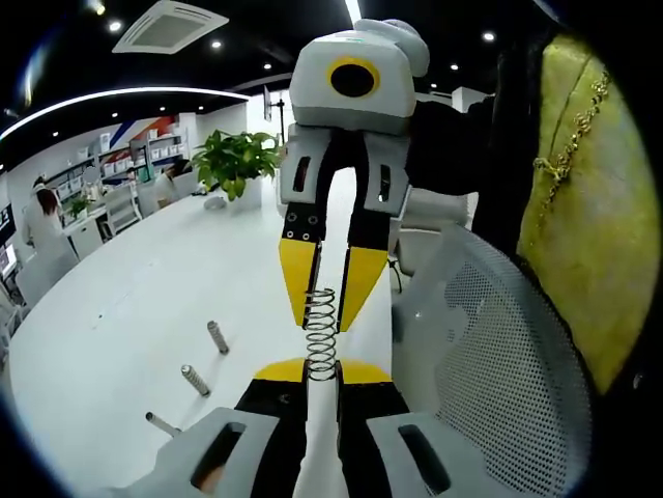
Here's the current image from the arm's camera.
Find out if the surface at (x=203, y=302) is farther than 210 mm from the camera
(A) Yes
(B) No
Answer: (A)
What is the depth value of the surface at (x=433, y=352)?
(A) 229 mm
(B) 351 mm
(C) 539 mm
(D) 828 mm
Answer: (A)
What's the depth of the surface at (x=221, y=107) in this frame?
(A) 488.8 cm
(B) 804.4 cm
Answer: (A)
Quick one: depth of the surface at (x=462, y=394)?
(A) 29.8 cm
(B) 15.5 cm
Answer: (B)
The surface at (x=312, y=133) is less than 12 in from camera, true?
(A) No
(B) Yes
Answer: (B)
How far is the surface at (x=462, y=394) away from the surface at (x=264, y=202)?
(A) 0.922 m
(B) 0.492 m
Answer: (A)
